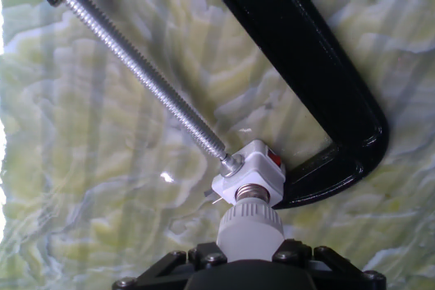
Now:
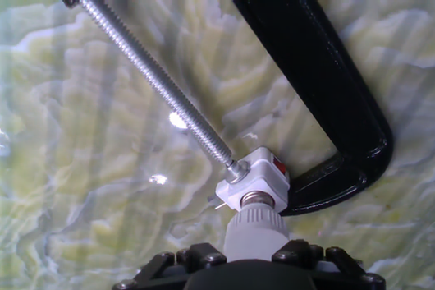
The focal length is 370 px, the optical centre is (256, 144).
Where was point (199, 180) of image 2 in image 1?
[195, 175]
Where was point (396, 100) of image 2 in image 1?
[390, 87]
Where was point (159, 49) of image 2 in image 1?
[147, 45]
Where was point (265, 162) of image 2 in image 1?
[259, 154]
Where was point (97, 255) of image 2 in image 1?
[98, 253]
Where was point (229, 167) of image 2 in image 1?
[223, 160]
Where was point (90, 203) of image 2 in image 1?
[88, 201]
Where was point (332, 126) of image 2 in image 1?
[325, 116]
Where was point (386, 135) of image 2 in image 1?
[382, 123]
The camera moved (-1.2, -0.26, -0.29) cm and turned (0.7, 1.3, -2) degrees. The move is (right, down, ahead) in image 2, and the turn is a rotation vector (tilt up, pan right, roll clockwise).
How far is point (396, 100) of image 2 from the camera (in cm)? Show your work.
Match in image 1: (390, 87)
Lens distortion: small
With the camera's turn undone = (390, 87) rotated by (-0.7, -1.3, 2) degrees = (382, 97)
Shift in x = 382 − 396 = -14 px
Pixels from centre = 382 − 256 = 126 px
Depth = (focal length × move right − pixels from centre × move ahead) ÷ shift = (370 × (-1.2) − 126 × (-0.29)) ÷ (-14) = (-444 − (-36.54)) ÷ (-14) = -407.46 ÷ (-14) = 29.1 cm
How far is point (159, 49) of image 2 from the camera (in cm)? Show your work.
Match in image 1: (147, 45)
Lens distortion: small
With the camera's turn undone = (147, 45) rotated by (-0.7, -1.3, 2) degrees = (142, 45)
Shift in x = 142 − 159 = -17 px
Pixels from centre = 142 − 256 = -114 px
Depth = (focal length × move right − pixels from centre × move ahead) ÷ shift = (370 × (-1.2) − (-114) × (-0.29)) ÷ (-17) = (-444 − 33.06) ÷ (-17) = -477.06 ÷ (-17) = 28.1 cm
